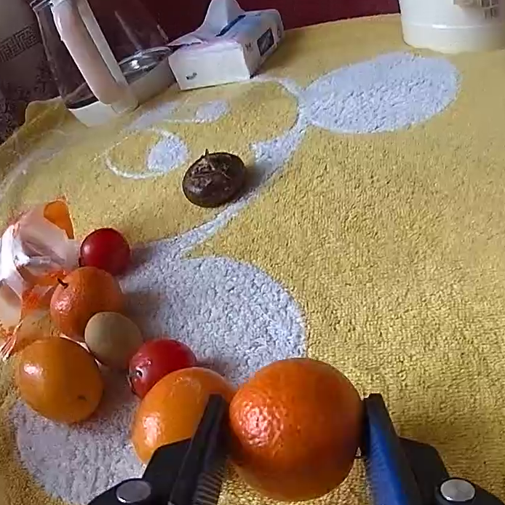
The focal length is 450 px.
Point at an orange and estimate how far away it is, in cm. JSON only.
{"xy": [297, 415], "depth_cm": 10.5}
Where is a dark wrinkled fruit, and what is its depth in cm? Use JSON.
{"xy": [213, 181], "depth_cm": 26.4}
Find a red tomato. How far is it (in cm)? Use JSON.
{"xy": [160, 356], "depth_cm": 17.1}
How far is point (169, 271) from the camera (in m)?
0.244
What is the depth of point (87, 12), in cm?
36.5
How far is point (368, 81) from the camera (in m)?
0.344
